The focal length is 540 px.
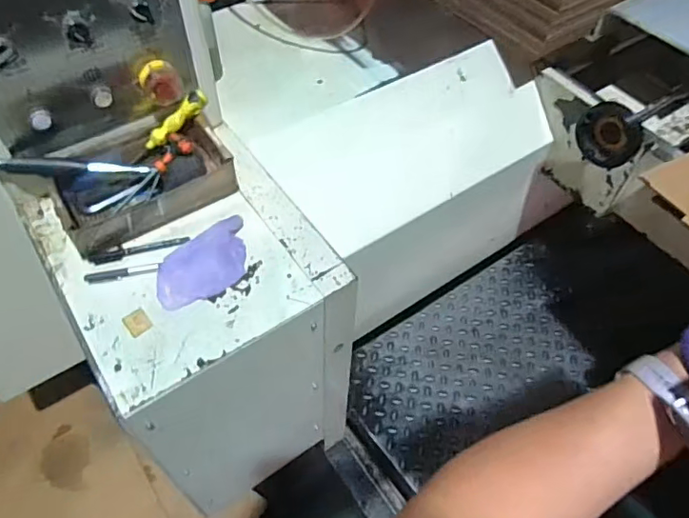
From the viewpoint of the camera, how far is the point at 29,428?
4.663 feet

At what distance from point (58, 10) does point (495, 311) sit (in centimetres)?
107.2

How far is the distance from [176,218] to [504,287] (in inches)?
34.92

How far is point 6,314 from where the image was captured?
51.61 inches

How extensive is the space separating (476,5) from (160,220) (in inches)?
30.34

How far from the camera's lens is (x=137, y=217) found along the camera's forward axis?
757 mm

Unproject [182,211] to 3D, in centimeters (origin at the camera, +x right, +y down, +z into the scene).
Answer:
(-23.7, -6.9, 78.7)

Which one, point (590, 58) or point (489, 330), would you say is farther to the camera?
point (590, 58)

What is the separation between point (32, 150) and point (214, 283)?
0.335 m

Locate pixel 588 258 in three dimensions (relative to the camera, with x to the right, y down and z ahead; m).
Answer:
(0.617, -0.001, 1.359)

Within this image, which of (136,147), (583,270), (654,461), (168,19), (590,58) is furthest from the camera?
(590,58)

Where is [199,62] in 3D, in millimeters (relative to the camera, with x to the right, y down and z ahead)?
(-224, -304, 832)

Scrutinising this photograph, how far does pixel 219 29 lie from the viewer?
107.6 centimetres

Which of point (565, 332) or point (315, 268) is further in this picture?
point (565, 332)

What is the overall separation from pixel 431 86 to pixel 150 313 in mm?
685

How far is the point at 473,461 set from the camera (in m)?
0.369

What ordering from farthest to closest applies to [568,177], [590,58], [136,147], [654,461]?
[590,58] > [568,177] > [136,147] > [654,461]

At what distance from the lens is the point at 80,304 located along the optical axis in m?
0.726

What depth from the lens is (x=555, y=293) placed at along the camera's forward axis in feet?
4.564

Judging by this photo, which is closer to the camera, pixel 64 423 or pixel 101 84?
pixel 101 84

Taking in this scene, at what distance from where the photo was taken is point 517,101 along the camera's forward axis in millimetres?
1142

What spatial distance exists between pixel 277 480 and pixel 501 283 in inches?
29.88

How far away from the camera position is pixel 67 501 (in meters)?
1.333
